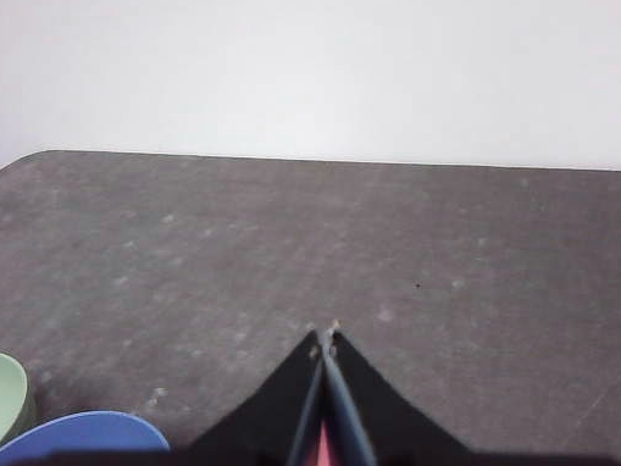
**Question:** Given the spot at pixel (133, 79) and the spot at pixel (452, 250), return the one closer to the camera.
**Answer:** the spot at pixel (452, 250)

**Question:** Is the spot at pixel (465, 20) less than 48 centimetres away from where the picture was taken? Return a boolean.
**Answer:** false

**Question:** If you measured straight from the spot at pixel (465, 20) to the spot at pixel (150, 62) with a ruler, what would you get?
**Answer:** 47.8 centimetres

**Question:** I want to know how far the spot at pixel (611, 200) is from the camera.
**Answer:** 66.2 centimetres

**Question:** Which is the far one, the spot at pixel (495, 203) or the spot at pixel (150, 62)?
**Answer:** the spot at pixel (150, 62)

